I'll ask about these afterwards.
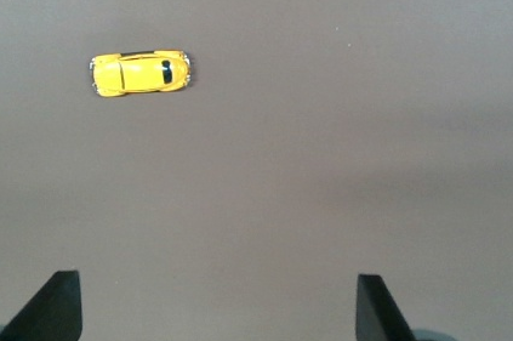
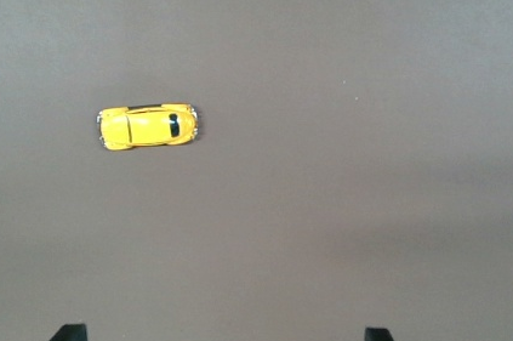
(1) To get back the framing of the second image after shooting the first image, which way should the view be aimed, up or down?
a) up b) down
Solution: a
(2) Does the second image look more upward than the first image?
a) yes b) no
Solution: a
